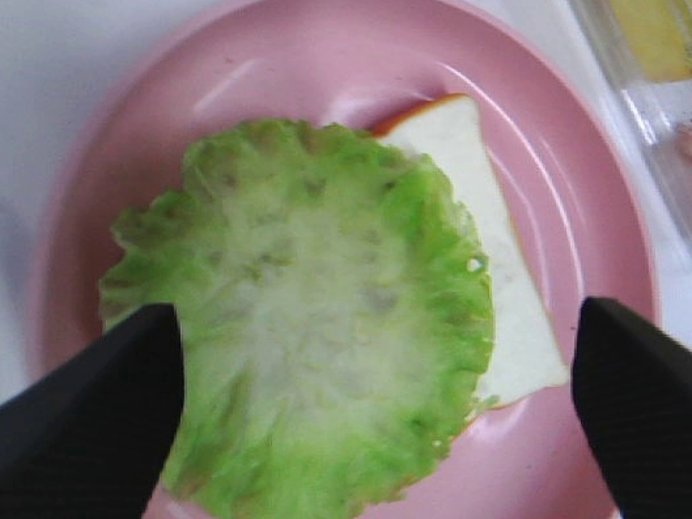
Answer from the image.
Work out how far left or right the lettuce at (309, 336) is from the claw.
Left 18mm.

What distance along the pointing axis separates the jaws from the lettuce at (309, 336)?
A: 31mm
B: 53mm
B

